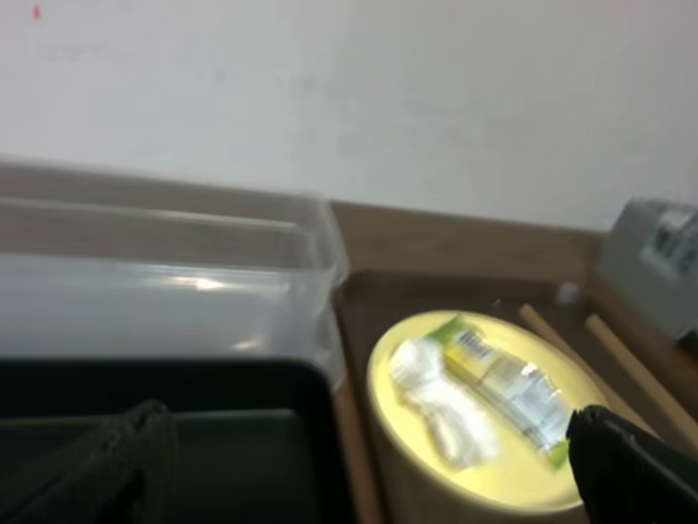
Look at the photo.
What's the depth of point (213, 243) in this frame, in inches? 15.8
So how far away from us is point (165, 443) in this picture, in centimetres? 9.6
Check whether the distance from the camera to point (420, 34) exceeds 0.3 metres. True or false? True
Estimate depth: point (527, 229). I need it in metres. 0.681
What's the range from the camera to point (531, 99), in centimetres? 60.4
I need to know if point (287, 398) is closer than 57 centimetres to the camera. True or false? True
